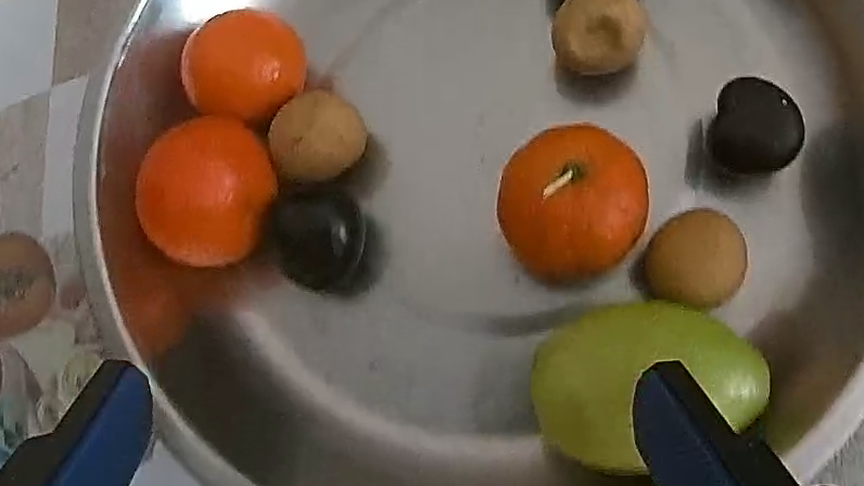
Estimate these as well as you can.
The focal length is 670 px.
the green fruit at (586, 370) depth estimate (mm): 134
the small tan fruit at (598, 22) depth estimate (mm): 167
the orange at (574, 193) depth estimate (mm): 145
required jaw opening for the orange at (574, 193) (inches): 1.4
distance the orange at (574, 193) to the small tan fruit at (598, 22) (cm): 5.2
